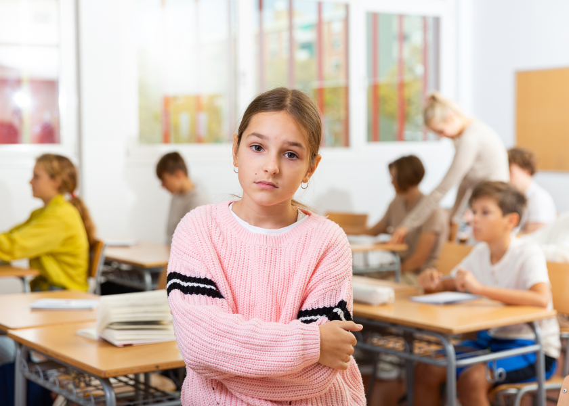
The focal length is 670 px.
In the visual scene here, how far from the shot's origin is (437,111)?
392 cm

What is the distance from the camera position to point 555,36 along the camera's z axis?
5867 mm

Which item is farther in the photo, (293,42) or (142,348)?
(293,42)

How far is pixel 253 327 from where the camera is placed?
1177mm

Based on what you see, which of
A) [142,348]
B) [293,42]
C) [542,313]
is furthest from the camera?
[293,42]

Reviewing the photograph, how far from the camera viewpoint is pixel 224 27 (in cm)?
550

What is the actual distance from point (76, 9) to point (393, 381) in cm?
349

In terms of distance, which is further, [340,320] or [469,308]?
[469,308]

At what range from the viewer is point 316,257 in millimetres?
1282

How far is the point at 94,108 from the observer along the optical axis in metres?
5.02

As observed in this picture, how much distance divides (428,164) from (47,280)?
4.13 meters

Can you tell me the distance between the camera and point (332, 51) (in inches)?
237

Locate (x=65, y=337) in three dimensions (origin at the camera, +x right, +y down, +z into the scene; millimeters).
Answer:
(-646, 398, 1961)

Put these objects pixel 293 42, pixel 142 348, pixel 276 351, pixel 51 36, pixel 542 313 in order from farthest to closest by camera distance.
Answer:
pixel 293 42, pixel 51 36, pixel 542 313, pixel 142 348, pixel 276 351

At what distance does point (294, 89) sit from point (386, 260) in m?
4.97

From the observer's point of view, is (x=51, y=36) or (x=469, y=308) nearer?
(x=469, y=308)

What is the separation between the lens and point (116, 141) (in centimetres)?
511

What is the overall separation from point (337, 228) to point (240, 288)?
0.24 meters

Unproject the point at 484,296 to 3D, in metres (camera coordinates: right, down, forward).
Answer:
(0.78, 0.37, 2.59)

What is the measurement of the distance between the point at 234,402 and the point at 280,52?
4804 mm

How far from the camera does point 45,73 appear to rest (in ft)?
16.1

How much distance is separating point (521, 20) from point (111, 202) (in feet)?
13.3

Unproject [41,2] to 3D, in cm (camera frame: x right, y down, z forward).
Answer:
(-177, -146, 485)
